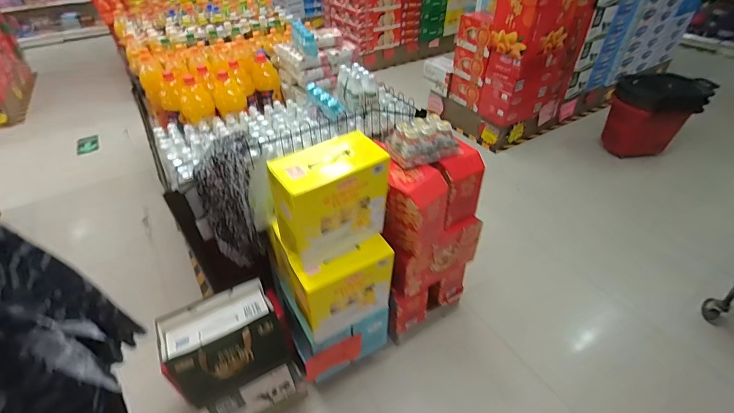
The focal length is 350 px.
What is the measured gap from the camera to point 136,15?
2.074 meters

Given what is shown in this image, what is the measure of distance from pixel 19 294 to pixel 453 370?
1.421 meters

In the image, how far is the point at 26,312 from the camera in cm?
64.7

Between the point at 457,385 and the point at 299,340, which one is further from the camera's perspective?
the point at 457,385

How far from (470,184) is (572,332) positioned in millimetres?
1104

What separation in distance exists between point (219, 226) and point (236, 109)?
0.554 m

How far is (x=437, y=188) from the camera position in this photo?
1033 mm

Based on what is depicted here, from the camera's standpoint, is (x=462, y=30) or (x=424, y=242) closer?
(x=424, y=242)

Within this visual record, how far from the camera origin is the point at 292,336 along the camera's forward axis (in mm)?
1328

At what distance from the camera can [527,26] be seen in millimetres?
2031

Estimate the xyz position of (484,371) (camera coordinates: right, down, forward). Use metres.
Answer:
(0.495, 0.697, 1.497)

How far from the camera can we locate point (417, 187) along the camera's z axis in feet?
3.363

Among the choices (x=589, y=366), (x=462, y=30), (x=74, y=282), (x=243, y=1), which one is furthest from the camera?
(x=462, y=30)

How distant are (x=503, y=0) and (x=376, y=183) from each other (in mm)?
1778

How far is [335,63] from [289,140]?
0.505 metres

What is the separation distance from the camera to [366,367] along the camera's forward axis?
1.466 metres

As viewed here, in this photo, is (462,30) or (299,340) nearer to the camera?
(299,340)

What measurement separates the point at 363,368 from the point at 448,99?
6.848ft

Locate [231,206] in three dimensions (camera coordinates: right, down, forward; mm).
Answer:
(-419, -1, 1099)

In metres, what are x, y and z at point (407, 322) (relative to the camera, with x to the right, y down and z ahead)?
(0.164, 0.471, 1.434)

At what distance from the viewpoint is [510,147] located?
8.579 feet

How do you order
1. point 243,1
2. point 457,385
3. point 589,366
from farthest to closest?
point 243,1 > point 589,366 > point 457,385

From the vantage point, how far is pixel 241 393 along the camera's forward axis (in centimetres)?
111.0
